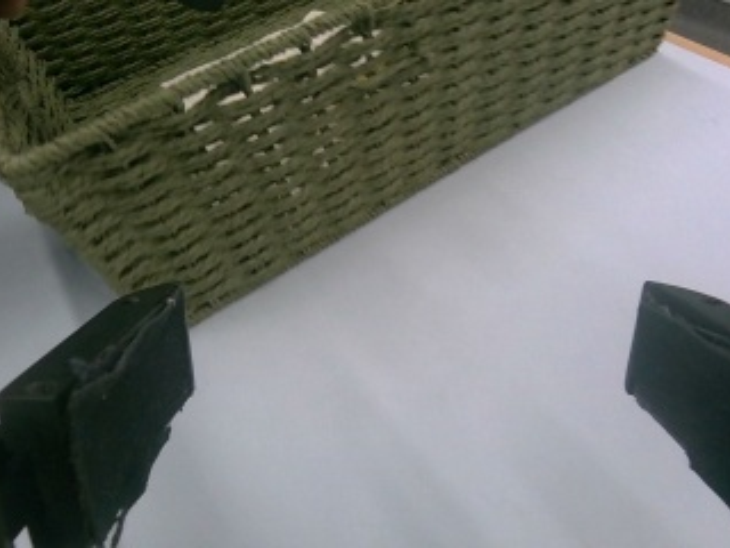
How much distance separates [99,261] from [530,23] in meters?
0.232

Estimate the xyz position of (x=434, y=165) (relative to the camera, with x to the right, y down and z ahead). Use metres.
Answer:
(0.040, -0.062, 0.283)

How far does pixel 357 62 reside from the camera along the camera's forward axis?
206 mm

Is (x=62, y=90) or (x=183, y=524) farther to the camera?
(x=62, y=90)

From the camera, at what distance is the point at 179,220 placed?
209mm

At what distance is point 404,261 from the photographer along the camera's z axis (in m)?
0.265

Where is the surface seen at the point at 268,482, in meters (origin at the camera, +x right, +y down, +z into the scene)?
(-0.041, 0.087, 0.207)

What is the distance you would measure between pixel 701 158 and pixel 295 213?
235 mm

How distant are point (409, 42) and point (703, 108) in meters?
0.213

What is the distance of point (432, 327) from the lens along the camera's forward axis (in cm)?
24.1

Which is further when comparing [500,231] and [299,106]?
[500,231]

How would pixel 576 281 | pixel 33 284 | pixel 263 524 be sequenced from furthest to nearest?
pixel 33 284
pixel 576 281
pixel 263 524

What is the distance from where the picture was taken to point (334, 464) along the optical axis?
20.9 cm

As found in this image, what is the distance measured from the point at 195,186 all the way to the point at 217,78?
0.046m

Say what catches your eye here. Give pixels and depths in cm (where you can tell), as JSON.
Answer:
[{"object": "cloth", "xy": [320, 19]}, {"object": "mat", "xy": [521, 284], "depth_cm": 24.9}]

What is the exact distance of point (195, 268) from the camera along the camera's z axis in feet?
0.758

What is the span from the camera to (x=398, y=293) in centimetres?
25.4

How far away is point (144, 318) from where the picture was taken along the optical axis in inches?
3.01
